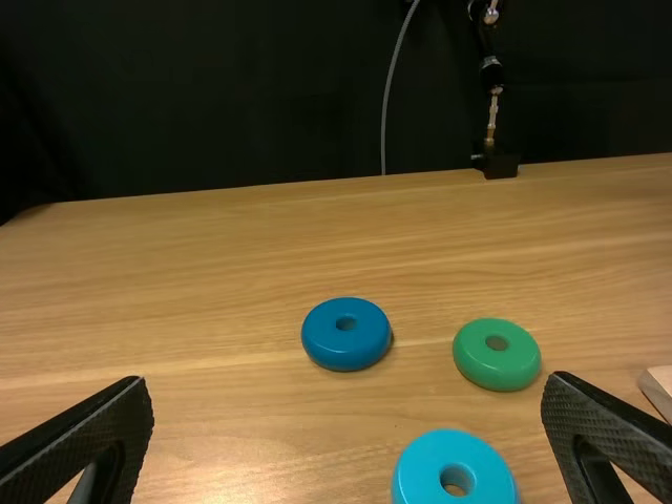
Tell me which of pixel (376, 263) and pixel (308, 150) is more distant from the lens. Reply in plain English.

Of pixel (376, 263) and pixel (308, 150), the more distant from the viewpoint is pixel (308, 150).

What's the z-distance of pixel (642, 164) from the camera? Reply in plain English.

The photo places pixel (642, 164) at a depth of 0.604m.

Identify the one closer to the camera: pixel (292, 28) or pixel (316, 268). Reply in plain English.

Between pixel (316, 268) and pixel (292, 28), the nearer to the camera turns out to be pixel (316, 268).

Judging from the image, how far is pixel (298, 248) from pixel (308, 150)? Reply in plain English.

Pixel (308, 150) lies at a distance from pixel (298, 248) of about 0.275m.

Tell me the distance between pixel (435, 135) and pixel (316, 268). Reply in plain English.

The estimated distance from pixel (316, 268) to pixel (435, 135) is 0.394m.

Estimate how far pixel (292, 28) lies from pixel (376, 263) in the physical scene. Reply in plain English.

The estimated distance from pixel (292, 28) to pixel (376, 263) is 0.382m.

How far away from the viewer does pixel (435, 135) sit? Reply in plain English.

The distance from the camera to pixel (435, 135) is 0.687m.

